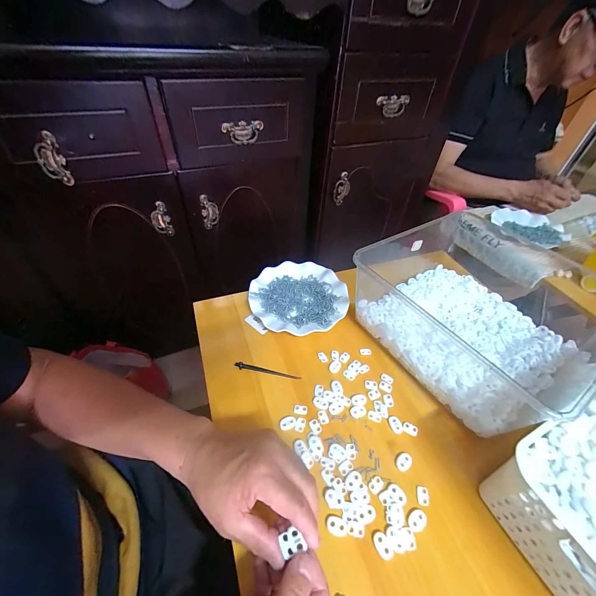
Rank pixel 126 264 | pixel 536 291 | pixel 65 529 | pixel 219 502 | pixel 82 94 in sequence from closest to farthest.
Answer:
pixel 219 502, pixel 65 529, pixel 82 94, pixel 126 264, pixel 536 291

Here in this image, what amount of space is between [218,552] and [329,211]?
763 millimetres

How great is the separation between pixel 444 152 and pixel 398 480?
92.2 cm

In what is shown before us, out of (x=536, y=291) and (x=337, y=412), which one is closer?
(x=337, y=412)

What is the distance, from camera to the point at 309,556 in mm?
242

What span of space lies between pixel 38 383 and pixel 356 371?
397mm

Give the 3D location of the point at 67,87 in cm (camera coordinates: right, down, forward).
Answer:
(-36.8, -33.6, 44.9)

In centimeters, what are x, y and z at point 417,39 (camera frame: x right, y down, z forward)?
(25.1, -54.2, 58.9)

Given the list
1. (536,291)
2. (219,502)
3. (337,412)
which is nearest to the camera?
(219,502)

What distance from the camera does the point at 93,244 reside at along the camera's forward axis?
0.629m

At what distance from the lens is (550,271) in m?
0.636

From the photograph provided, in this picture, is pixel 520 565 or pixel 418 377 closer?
pixel 520 565

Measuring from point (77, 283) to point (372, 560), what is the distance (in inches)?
29.36

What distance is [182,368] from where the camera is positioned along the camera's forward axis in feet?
3.222

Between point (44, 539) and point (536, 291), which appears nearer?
point (44, 539)

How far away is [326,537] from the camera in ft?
0.979

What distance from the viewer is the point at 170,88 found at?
1.663ft

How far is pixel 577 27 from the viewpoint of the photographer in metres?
0.707

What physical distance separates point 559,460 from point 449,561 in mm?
155

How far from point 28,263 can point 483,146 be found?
4.167 ft

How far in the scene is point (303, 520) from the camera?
9.44 inches

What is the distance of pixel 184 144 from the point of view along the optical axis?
0.587 m

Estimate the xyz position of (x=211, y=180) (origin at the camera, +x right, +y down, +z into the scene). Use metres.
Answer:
(-0.200, -0.272, 0.652)
